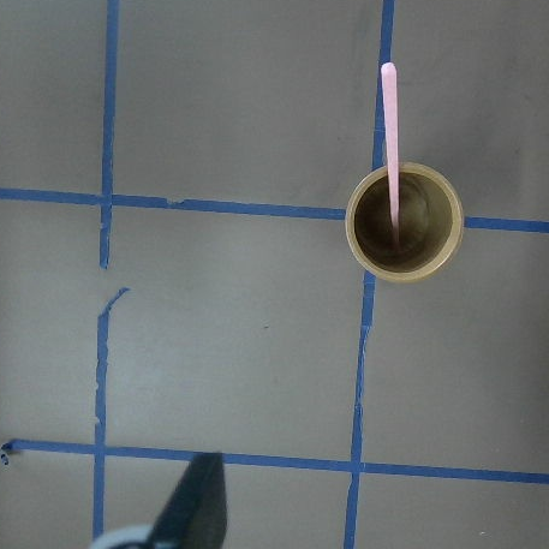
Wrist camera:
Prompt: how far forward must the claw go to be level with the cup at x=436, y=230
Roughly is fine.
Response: 0.29 m in the pointing direction.

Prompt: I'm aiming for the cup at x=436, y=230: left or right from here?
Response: Right, I think.

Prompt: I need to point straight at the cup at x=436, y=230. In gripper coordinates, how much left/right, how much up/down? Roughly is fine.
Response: Move the gripper 0.06 m to the right and 0.05 m up.

